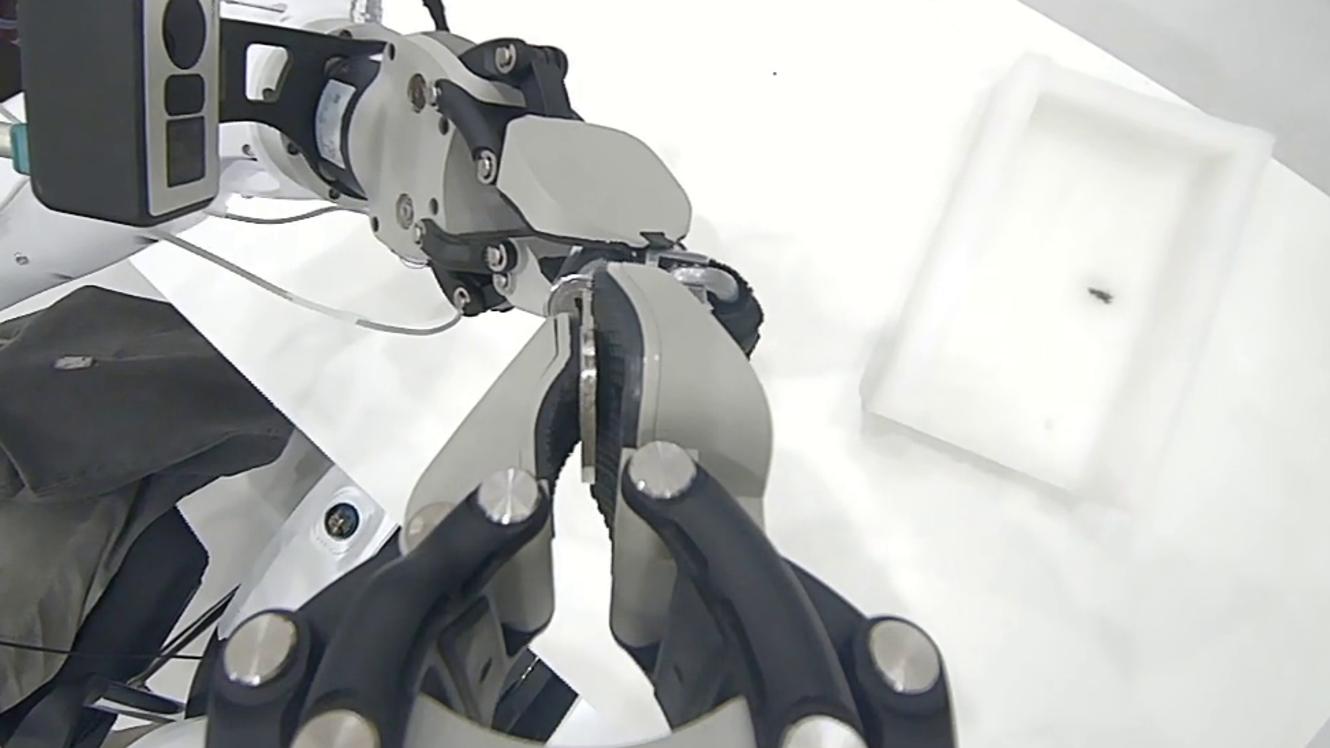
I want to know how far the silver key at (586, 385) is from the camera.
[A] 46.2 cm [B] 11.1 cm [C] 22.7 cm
[B] 11.1 cm

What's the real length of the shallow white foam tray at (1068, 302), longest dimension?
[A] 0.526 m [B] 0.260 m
[B] 0.260 m

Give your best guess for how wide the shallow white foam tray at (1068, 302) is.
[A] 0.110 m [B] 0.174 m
[B] 0.174 m

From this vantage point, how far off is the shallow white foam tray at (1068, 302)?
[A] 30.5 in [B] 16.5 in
[B] 16.5 in

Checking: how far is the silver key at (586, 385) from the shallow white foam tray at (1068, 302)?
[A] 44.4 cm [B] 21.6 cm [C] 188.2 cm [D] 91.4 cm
[A] 44.4 cm

